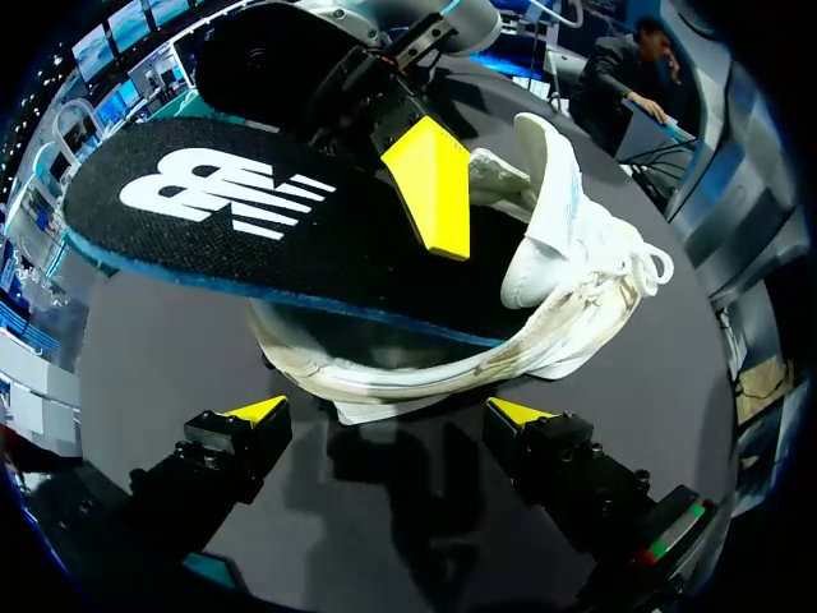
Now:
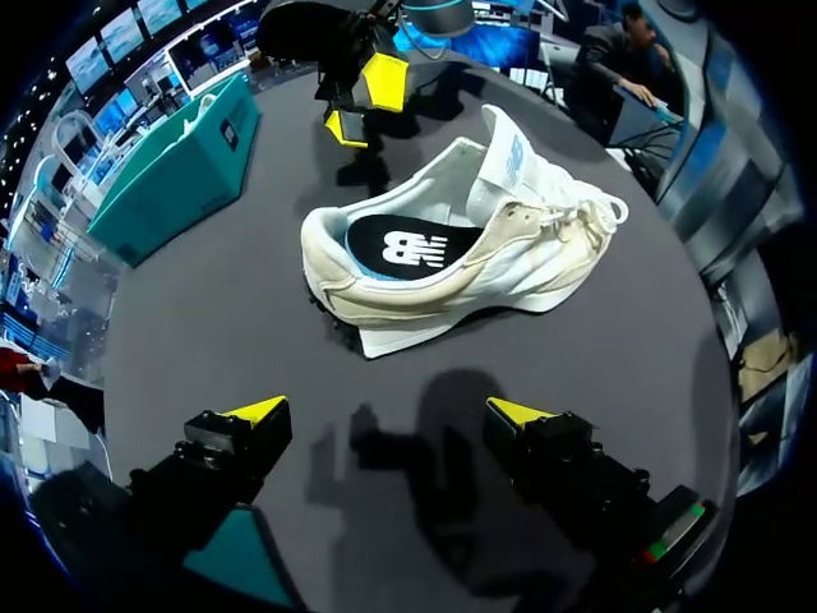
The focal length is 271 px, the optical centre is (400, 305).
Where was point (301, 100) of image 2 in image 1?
hidden
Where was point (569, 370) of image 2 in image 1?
hidden
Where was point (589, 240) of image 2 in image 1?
[623, 298]
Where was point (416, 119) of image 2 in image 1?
hidden
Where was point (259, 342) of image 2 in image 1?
[225, 393]
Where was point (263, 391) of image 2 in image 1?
hidden
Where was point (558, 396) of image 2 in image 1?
hidden
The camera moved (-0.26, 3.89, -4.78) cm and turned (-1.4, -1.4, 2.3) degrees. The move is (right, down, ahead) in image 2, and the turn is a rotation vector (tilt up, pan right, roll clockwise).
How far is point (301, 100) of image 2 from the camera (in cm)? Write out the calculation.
Match in image 1: hidden, so can't triangulate
Depth by eye ≈ 47.3 cm
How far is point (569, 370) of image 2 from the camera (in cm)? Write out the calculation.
Match in image 1: hidden, so can't triangulate
Depth by eye ≈ 19.5 cm
